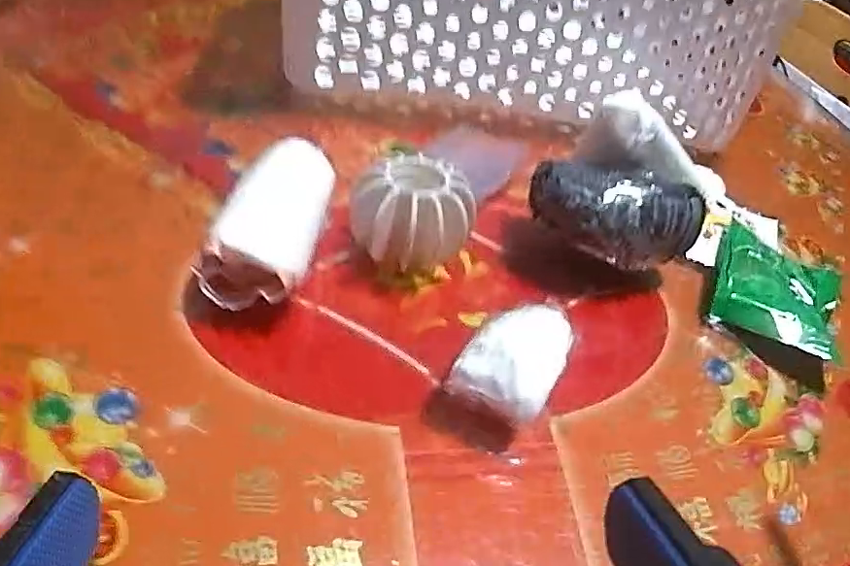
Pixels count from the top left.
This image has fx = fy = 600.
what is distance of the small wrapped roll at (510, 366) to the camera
Approx. 158 mm.

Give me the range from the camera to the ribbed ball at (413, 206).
Approx. 189 mm.

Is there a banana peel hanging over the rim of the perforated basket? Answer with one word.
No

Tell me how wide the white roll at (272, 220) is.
Approx. 34 mm.

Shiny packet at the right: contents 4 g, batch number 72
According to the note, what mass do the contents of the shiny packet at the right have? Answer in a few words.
4 g

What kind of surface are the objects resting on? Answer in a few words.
A patterned orange and red covering

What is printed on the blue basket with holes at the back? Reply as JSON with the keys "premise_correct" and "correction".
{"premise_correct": false, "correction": "The basket with holes is white, not blue, and no print can be seen on it."}

